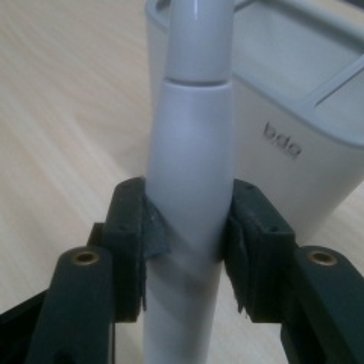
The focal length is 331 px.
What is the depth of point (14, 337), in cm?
6.3
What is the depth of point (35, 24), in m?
0.38
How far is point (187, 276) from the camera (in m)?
0.09
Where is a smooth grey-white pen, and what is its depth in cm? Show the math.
Location: (190, 190)
Edges: (146, 181), (232, 182)
Size in the image = sqrt((232 - 146)^2 + (182 - 181)^2) = 86 px
Actual size: about 2.3 cm
Distance from the camera = focal length * actual size / size in the image = 331 * 2.3 / 86 = 8.9 cm
